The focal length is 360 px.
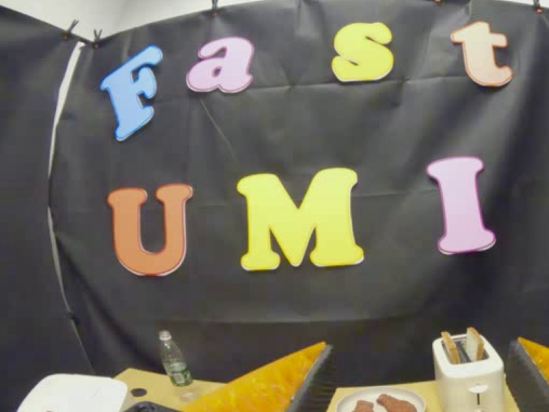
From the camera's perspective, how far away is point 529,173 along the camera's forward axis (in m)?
0.799

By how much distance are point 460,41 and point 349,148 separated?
0.561 metres

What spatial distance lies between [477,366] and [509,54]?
1.071 m

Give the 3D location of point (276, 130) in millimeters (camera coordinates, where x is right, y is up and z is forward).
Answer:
(-5, 249, 1012)

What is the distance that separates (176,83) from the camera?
3.545 ft

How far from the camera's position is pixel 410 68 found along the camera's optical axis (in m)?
0.946

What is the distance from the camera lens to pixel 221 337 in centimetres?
96.8

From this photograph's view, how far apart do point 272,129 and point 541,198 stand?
0.836 meters

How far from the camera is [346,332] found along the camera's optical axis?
0.892 meters

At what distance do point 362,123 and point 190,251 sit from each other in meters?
0.657

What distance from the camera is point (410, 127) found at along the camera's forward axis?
914 mm

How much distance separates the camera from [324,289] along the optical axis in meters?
0.926

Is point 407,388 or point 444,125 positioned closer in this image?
point 407,388

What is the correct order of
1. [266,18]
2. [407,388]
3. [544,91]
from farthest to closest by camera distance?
[266,18], [544,91], [407,388]

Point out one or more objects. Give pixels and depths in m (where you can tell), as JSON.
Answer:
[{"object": "cooker", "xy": [68, 406]}, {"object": "white toaster", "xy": [469, 379], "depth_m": 0.482}]

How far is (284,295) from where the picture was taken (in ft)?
3.114

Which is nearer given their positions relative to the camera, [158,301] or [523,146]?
[523,146]

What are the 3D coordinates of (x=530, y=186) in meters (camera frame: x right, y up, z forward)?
(0.722, 0.070, 0.793)
